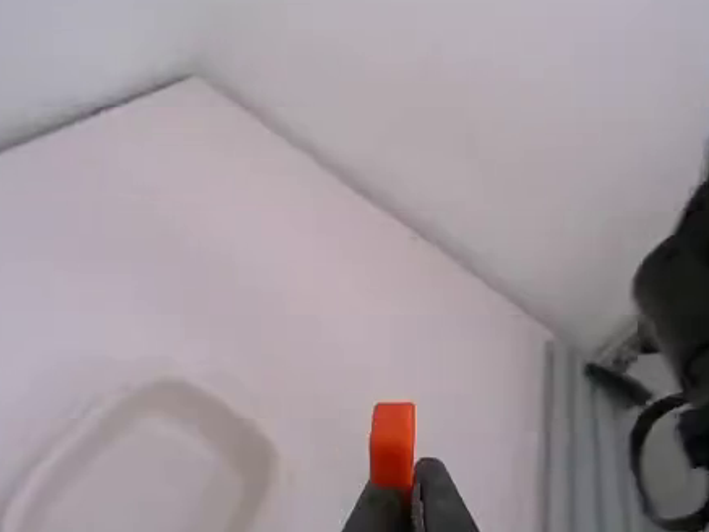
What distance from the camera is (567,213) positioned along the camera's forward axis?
0.908m

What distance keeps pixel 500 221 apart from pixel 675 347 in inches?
29.59

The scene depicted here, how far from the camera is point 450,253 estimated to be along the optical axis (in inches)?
39.23

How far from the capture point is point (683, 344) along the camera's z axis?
207 mm

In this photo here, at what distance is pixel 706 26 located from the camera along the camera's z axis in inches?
29.48

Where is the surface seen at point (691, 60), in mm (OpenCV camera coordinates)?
(430, -262, 771)

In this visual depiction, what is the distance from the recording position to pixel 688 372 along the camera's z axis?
0.666ft

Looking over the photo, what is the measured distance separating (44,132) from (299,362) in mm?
380

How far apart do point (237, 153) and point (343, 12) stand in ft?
0.801

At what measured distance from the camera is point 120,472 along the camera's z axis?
47.5 centimetres

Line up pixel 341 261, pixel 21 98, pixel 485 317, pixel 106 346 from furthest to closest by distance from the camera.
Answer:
1. pixel 485 317
2. pixel 341 261
3. pixel 21 98
4. pixel 106 346

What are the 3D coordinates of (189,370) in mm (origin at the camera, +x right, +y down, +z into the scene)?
(-146, 93, 575)

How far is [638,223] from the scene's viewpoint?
34.78 inches

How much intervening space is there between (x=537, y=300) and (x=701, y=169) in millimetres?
306

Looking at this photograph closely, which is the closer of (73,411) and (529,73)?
(73,411)

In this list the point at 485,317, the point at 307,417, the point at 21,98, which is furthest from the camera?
the point at 485,317

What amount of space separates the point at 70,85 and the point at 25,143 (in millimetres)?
87

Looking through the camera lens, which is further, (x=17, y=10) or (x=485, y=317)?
(x=485, y=317)

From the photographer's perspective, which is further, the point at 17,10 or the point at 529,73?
the point at 529,73

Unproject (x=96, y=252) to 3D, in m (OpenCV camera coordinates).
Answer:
(-0.243, -0.013, 0.619)

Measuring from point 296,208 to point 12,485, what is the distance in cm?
50.6

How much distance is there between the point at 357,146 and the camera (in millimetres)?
968

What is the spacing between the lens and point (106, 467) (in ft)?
1.546
